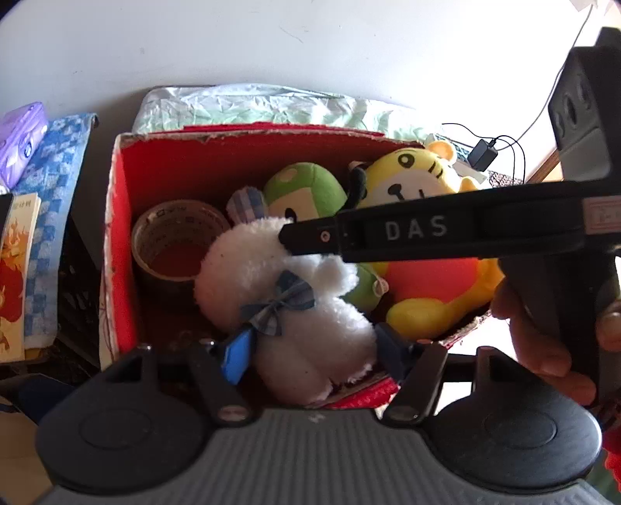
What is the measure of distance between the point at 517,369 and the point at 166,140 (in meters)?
0.227

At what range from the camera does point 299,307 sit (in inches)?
5.27

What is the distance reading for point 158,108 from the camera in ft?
1.235

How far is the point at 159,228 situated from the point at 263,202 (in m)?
0.100

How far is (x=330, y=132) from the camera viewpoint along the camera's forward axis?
229mm

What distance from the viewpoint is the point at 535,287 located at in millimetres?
90

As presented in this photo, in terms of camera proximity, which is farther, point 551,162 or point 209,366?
point 551,162

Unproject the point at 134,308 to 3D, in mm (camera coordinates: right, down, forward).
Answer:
(-116, 31, 152)

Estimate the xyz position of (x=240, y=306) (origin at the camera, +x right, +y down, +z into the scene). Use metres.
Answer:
(-0.043, 0.026, 0.151)

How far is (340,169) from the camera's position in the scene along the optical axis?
275 mm

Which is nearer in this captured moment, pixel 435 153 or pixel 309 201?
pixel 309 201

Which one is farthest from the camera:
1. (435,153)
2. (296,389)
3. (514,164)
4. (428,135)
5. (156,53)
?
(514,164)

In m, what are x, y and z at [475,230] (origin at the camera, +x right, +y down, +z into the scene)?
(0.042, -0.007, 0.069)

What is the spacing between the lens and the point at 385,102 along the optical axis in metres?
0.656

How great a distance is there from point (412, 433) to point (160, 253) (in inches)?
10.40

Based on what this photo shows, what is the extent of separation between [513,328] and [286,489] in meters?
0.123

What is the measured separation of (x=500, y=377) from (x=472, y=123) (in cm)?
98.7

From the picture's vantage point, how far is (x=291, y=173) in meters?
0.221

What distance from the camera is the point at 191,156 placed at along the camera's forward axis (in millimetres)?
190

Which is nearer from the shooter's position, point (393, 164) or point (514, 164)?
point (393, 164)

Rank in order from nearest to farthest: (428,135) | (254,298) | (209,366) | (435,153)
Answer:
(209,366) < (254,298) < (435,153) < (428,135)

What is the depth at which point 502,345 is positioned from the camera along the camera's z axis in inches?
13.51

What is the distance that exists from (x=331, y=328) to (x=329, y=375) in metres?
0.022
